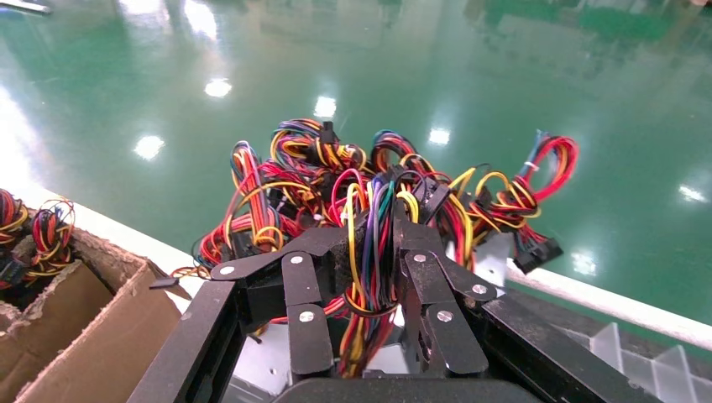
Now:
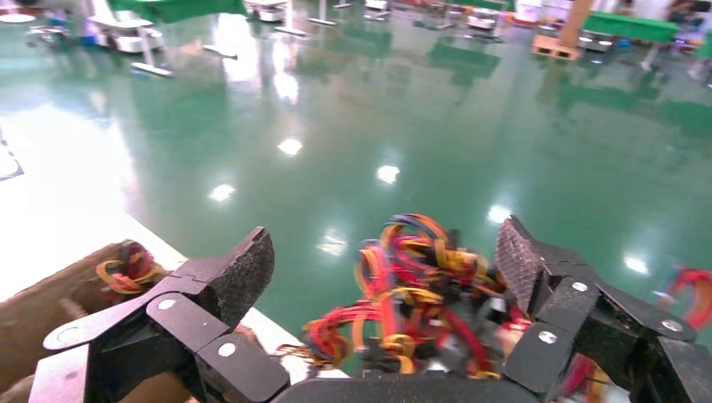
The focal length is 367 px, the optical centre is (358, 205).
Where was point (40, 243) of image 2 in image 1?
out of view
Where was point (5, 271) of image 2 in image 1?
out of view
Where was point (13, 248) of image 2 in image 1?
out of view
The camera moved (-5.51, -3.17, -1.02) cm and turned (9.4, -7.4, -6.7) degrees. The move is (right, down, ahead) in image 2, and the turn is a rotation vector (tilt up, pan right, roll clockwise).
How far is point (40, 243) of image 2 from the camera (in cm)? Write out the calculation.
Same point in image 1: out of view, so can't triangulate
Depth by eye ~ 82.6 cm
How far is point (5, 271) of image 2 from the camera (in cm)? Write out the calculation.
Same point in image 1: out of view, so can't triangulate
Depth by eye ~ 76.0 cm
